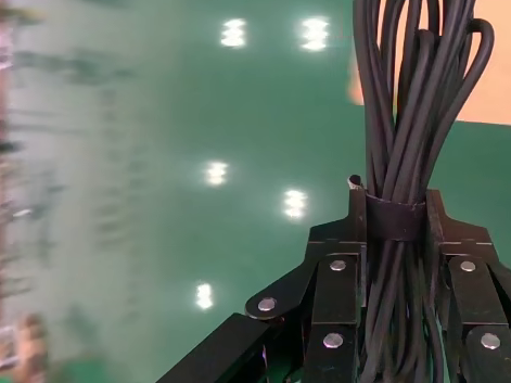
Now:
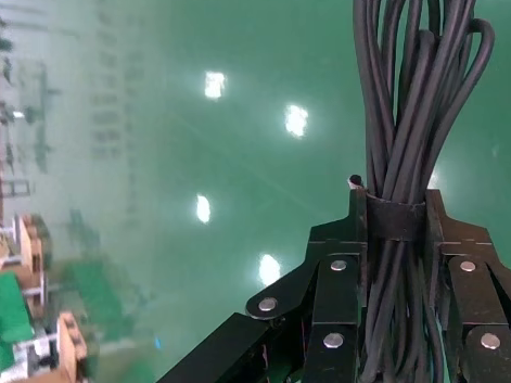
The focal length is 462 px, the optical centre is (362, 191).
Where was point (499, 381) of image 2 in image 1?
on the gripper
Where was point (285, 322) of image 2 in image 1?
on the gripper
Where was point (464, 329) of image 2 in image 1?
on the gripper
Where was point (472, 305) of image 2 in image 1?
on the gripper
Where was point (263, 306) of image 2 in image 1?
on the gripper
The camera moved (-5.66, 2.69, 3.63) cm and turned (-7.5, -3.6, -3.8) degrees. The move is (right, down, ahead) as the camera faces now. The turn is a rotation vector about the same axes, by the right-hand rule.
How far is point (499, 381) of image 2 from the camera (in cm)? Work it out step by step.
Match in image 1: it moves with the camera, so can't triangulate
Depth ≈ 8.4 cm
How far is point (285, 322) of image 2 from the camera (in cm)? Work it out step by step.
Match in image 1: it moves with the camera, so can't triangulate
Depth ≈ 10.4 cm
